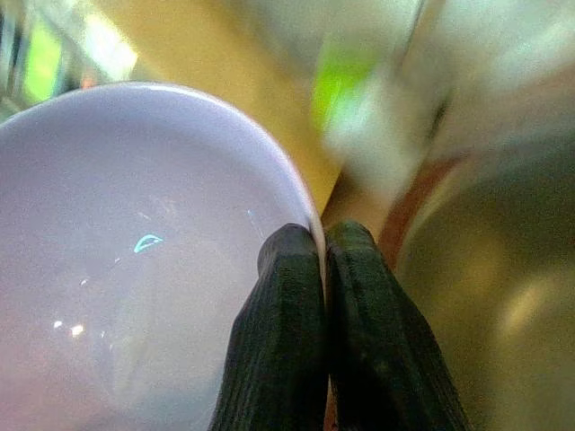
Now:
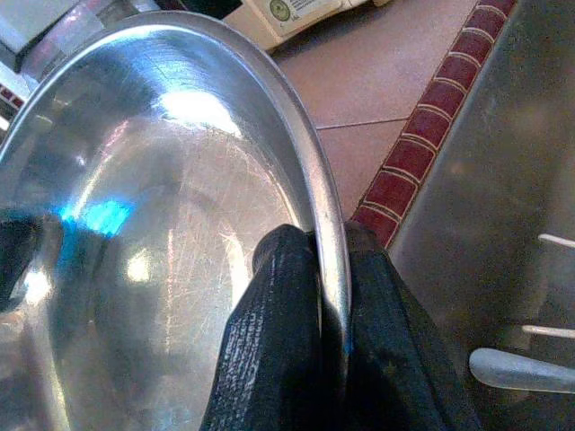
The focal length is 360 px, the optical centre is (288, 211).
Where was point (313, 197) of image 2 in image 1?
moved
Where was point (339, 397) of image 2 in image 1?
moved
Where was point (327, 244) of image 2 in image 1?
moved
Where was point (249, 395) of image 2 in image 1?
moved
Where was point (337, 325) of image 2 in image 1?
moved
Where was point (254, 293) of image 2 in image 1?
on the gripper
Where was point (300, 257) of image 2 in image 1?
on the gripper
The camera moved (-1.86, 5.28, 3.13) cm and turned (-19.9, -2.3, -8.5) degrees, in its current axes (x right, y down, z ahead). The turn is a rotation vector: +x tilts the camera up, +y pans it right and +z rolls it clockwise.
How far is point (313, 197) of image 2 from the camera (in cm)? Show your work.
Match in image 1: it moved, so can't triangulate
Depth by eye ≈ 7.3 cm
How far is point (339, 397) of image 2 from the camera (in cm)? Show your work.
Match in image 1: it moved, so can't triangulate
Depth by eye ≈ 6.4 cm
